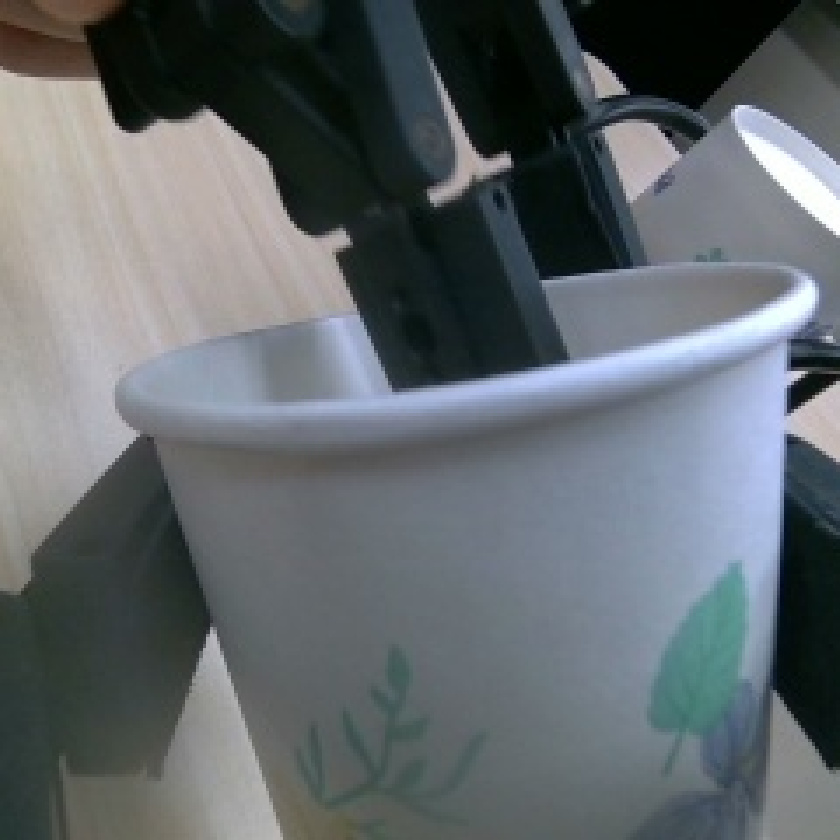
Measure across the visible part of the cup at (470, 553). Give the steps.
Physical span ≈ 5.2 cm
Edge pixels: (194, 553), (775, 553)
Span in the image = 775 - 194 = 581 px
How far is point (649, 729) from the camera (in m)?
0.063
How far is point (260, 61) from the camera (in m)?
0.078
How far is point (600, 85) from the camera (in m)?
0.584
